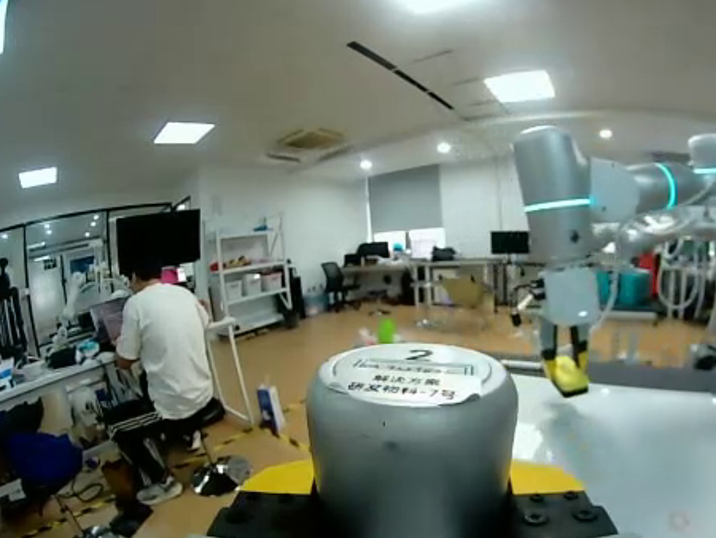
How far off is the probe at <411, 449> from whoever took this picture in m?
0.06
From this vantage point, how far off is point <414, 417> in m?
0.06
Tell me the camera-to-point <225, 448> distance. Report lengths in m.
1.77
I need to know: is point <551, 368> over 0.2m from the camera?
Yes
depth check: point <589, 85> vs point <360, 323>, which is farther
point <360, 323>
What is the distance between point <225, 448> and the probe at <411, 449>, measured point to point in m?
2.18
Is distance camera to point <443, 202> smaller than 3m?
No
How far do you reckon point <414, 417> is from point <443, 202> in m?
5.78
